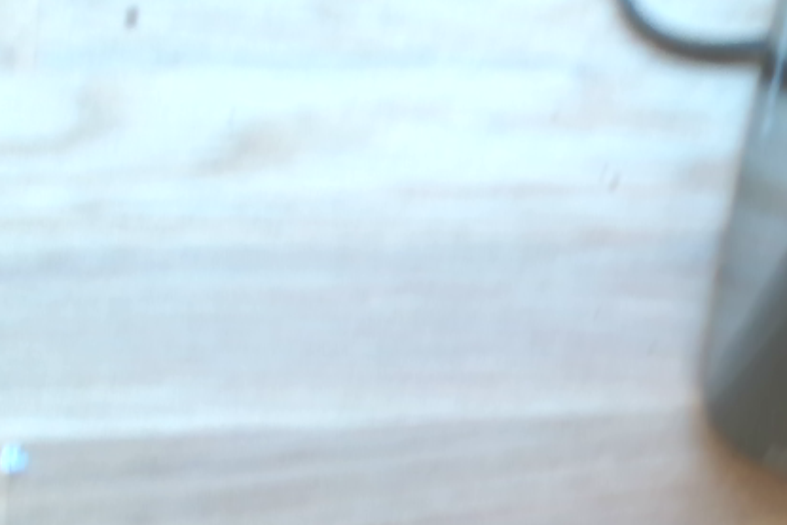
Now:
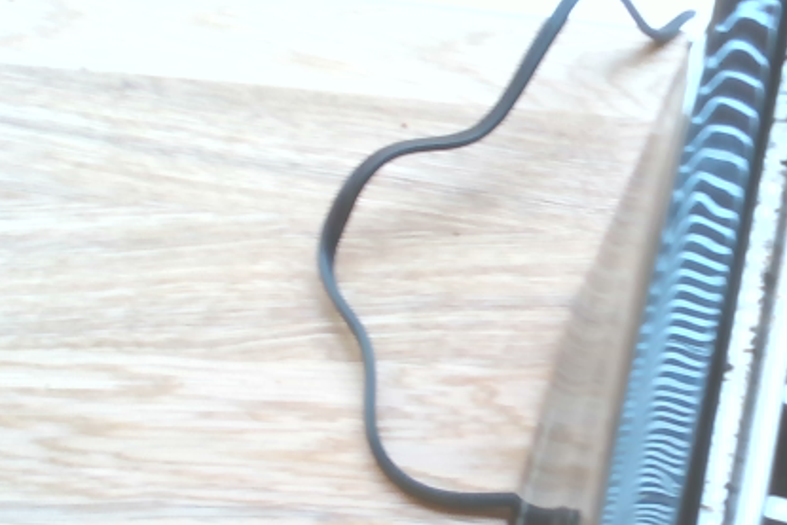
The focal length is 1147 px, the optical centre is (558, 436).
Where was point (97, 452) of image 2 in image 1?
[361, 14]
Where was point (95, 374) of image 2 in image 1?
out of view
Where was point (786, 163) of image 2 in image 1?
out of view
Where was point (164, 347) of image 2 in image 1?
out of view
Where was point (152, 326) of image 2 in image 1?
out of view
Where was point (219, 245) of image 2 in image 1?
out of view
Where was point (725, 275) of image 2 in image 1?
out of view
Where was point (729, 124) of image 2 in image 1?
out of view
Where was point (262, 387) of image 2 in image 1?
out of view
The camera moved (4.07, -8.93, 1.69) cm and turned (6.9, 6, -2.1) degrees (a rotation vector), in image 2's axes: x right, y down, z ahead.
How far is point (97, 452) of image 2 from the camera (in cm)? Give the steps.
In image 1: (361, 14)
Lens distortion: small
Corrected for the turn = (361, 14) rotated by (-6.9, -6, 2.1) degrees = (257, 148)
Shift in y = 148 - 452 = -304 px
Pixels from centre = 148 - 436 = -288 px
Depth = (focal length * move down - pixels from centre * move ahead) / shift = (1147 * (-8.93) - (-288) * 1.69) / (-304) = (-10242.71 - (-486.72)) / (-304) = -9755.99 / (-304) = 32.1 cm
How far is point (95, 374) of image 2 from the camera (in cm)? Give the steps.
In image 1: out of view, so can't triangulate
Estimated depth ~ 33.4 cm
